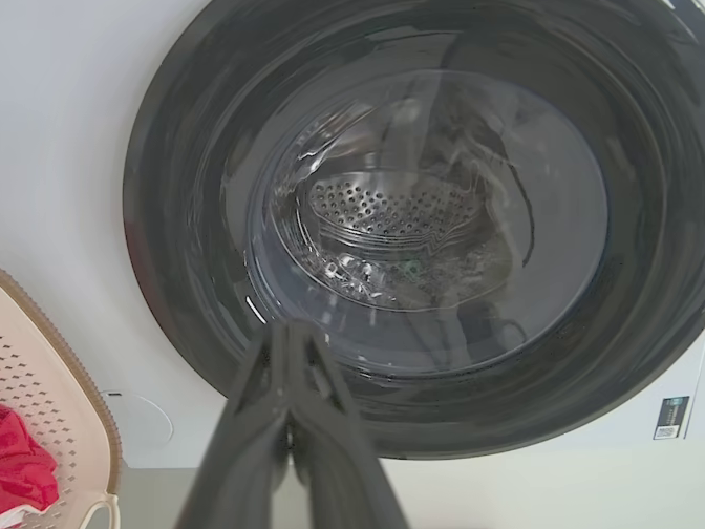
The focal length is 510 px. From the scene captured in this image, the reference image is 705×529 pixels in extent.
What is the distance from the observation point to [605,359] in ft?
1.668

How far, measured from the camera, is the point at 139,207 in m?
0.455

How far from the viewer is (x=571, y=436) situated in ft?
1.915

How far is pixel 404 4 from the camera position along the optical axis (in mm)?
383

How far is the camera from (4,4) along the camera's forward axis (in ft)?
1.349

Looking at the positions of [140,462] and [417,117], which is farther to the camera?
[140,462]

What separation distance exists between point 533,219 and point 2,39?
0.496 m

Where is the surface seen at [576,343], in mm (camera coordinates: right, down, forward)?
(213, 77, 514)

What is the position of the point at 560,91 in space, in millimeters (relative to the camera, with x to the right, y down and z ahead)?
(153, -128, 409)

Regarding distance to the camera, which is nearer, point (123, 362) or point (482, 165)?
point (482, 165)

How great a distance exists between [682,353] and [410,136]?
31.6 centimetres

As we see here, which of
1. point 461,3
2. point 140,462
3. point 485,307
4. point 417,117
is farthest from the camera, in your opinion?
point 140,462

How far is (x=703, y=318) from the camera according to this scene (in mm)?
476

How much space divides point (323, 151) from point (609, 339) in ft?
1.039

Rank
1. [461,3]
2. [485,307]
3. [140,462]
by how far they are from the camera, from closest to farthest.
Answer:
[461,3] < [485,307] < [140,462]

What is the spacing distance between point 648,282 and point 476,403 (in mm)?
201

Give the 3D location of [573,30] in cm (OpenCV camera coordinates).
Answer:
(15.1, -16.1, 38.1)

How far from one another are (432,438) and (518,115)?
1.121 feet

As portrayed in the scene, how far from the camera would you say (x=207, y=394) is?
1.968ft

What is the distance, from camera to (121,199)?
0.486 meters

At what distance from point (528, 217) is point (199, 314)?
0.325m

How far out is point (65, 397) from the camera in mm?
507

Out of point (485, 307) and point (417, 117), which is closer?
point (417, 117)
